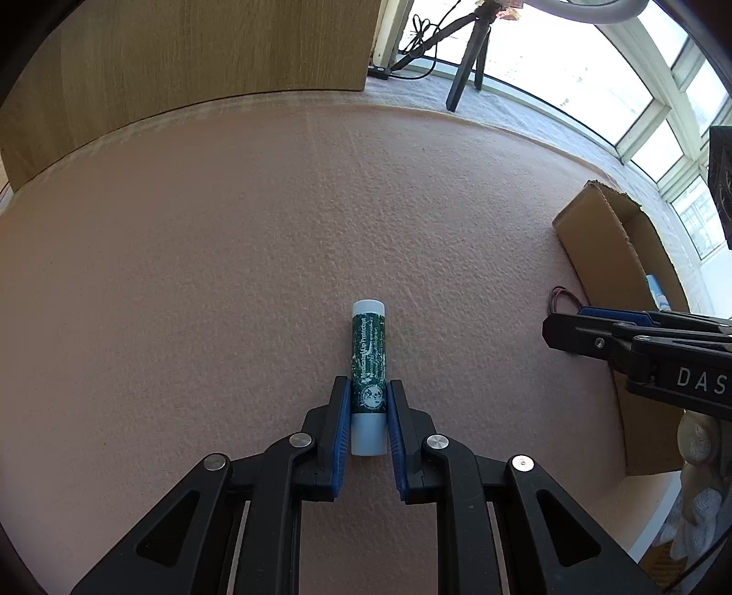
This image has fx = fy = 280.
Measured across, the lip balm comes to 1.4 centimeters.
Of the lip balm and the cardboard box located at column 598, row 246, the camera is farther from the cardboard box.
